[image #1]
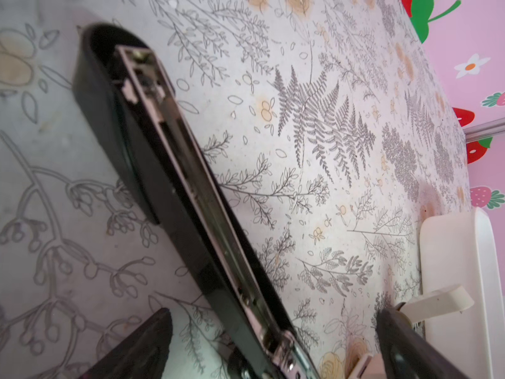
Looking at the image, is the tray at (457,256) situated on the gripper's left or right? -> Right
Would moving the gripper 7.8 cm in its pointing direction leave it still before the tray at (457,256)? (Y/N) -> Y
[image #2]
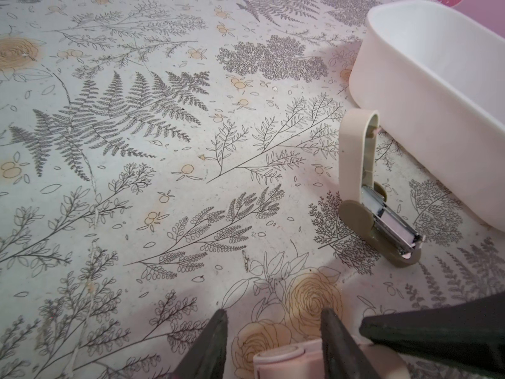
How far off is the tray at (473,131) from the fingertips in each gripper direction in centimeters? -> 14.8 cm to the right, 5.9 cm up, 9.7 cm forward
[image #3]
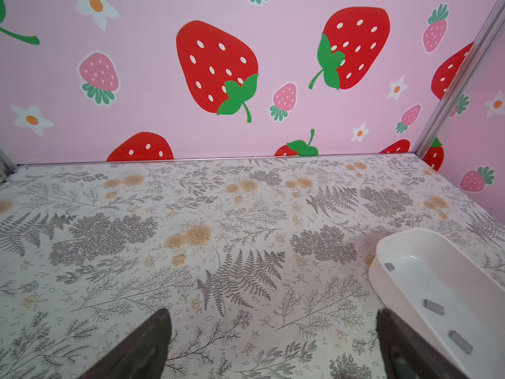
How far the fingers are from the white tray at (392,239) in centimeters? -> 34.2 cm
